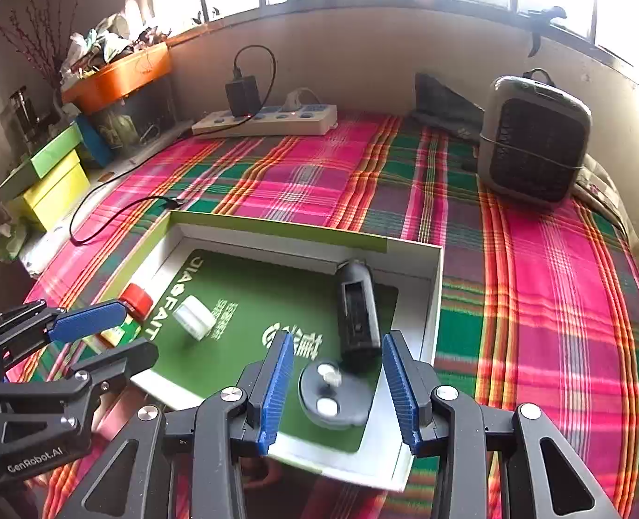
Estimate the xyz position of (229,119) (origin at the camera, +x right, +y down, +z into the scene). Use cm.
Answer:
(-15.9, -24.3, 43.7)

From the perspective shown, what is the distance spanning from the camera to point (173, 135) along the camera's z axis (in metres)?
0.52

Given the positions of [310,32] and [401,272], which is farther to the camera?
[310,32]

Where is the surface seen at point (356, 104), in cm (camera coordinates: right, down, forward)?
(6.0, -26.7, 43.8)

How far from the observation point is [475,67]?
1.011 ft

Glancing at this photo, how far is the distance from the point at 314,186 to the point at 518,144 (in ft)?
0.71

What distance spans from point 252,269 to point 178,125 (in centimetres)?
54.2

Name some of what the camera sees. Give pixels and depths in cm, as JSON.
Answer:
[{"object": "disc", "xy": [332, 395], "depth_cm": 13.6}]

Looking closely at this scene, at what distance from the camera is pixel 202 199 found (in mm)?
312

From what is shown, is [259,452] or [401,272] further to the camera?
[401,272]

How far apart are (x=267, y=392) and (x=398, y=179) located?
269 mm

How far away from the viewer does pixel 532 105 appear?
180mm

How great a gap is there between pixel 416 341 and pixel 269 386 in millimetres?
119

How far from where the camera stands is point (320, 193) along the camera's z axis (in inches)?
11.39

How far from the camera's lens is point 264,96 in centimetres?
48.1

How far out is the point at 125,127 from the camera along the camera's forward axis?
44.5cm

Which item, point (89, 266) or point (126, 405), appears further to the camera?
point (89, 266)

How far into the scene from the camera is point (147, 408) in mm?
66
